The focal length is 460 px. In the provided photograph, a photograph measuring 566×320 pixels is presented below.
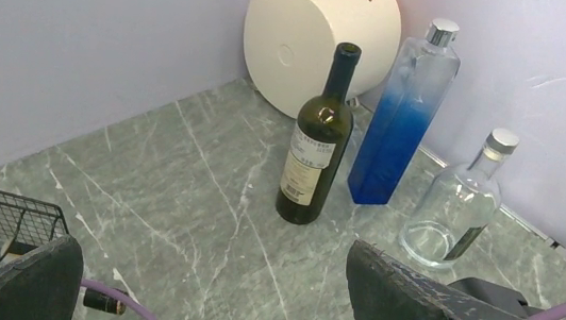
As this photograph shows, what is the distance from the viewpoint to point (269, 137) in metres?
0.862

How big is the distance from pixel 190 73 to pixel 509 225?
0.625 meters

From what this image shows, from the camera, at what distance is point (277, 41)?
2.702 ft

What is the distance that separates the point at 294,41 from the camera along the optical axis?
2.599 ft

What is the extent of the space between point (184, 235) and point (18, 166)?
0.302m

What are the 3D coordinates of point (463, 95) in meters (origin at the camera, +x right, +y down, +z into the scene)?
(0.322, -0.116, 0.878)

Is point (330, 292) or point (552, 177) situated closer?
point (330, 292)

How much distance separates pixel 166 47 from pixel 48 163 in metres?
0.284

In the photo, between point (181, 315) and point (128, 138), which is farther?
point (128, 138)

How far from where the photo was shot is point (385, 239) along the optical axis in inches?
28.99

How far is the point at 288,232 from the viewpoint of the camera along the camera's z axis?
2.334 feet

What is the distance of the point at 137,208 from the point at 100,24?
0.289 m

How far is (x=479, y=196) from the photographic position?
626 millimetres

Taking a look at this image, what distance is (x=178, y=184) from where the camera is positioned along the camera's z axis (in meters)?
0.738

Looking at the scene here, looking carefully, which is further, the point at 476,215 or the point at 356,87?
the point at 356,87

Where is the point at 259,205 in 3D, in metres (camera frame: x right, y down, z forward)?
(-0.040, 0.074, 0.738)

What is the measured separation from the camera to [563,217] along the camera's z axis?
0.824 m

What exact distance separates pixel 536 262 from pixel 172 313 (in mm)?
574

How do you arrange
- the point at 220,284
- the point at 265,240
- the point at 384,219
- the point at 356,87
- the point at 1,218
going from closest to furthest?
the point at 1,218 → the point at 220,284 → the point at 265,240 → the point at 384,219 → the point at 356,87

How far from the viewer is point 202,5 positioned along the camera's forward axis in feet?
2.647

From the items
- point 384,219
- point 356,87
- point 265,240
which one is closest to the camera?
point 265,240

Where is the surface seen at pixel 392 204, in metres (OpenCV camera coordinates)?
(0.181, 0.076, 0.795)

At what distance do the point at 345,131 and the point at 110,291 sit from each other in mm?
354
